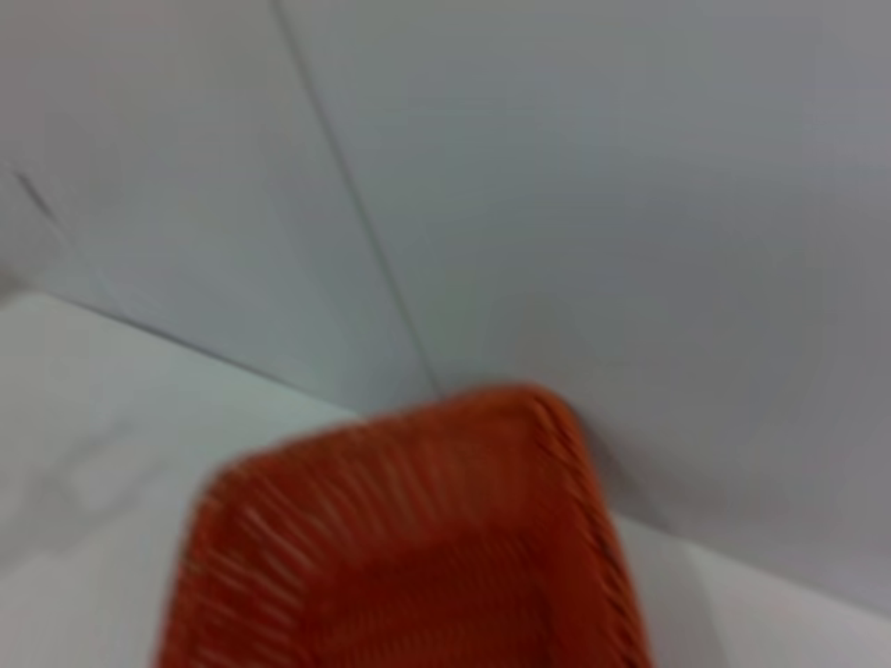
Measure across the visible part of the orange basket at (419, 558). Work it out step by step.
Physical size: about 22.2 cm
Edge pixels: (190, 526), (613, 526)
Size in the image = 613 - 190 = 423 px
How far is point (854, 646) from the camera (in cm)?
42.5
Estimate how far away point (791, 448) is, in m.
0.367
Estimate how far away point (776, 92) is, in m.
0.239
